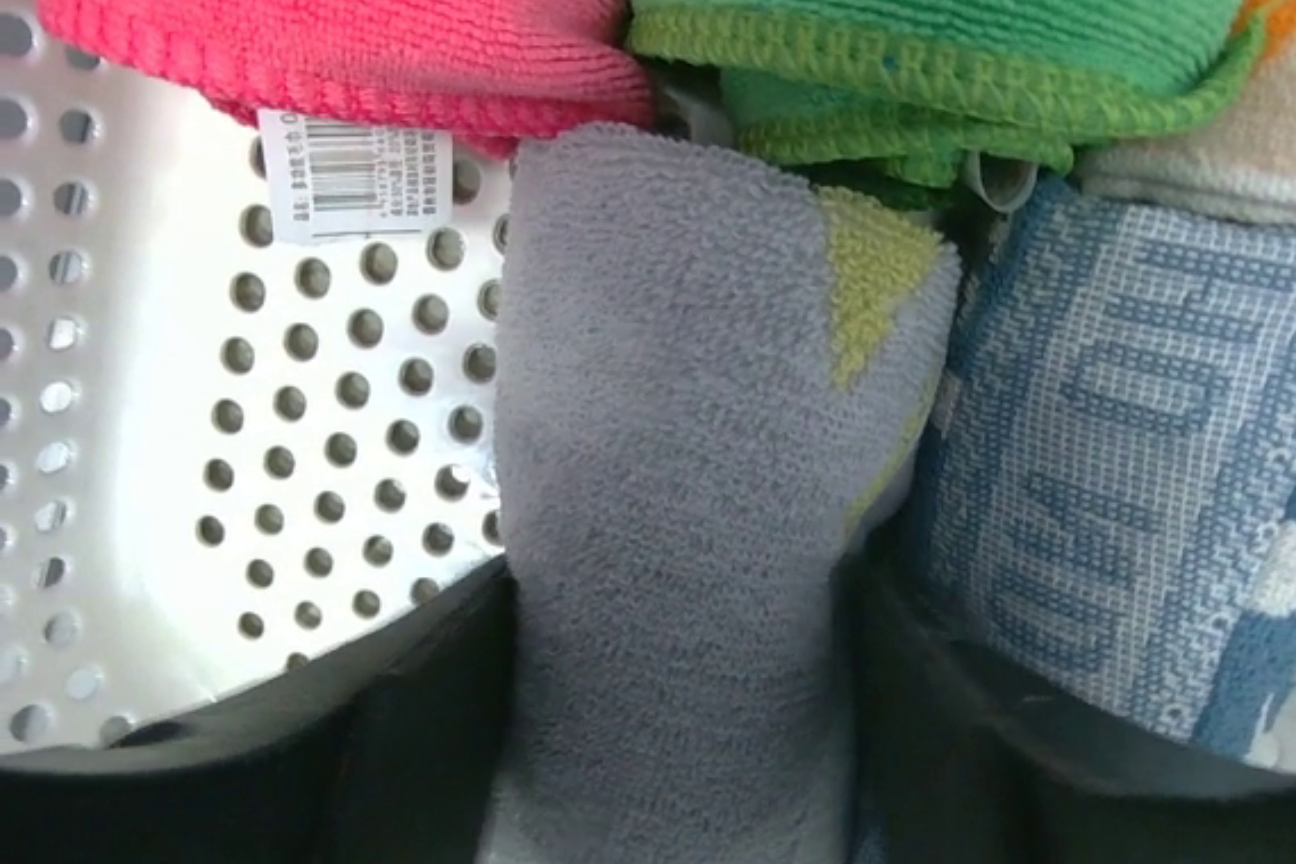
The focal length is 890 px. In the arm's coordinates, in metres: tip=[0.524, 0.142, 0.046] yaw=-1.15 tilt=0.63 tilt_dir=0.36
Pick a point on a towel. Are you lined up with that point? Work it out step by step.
Towel: pixel (724, 330)
Going straight down, the gripper lands at: (689, 579)
Offset right in the picture ≈ 0.004 m
Offset up in the picture ≈ 0.044 m
Picture right, in the arm's axes = (cos(yaw), sin(yaw)) = (cos(-1.15), sin(-1.15)) = (0.408, -0.913)
Picture up, in the arm's axes = (-sin(yaw), cos(yaw)) = (0.913, 0.408)
Move = offset right * picture right + offset up * picture up = 0.004 * (0.408, -0.913) + 0.044 * (0.913, 0.408) = (0.042, 0.014) m
New position = tip + move = (0.524, 0.142) + (0.042, 0.014) = (0.566, 0.156) m
Length of the move = sqrt(0.042^2 + 0.014^2) = 0.044 m
Lined up (within 0.02 m)? 0.044 >= 0.02, so no
